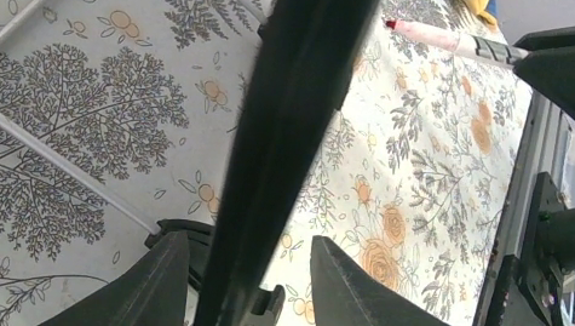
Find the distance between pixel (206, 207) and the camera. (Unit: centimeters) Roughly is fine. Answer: 26 centimeters.
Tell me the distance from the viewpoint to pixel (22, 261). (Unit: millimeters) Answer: 187 millimeters.
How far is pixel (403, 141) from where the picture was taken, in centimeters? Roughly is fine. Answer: 42 centimeters.
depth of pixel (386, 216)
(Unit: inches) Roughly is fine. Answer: 15 inches.
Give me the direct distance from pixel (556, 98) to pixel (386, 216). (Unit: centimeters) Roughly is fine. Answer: 16 centimeters.
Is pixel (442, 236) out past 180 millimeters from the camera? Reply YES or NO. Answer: YES.
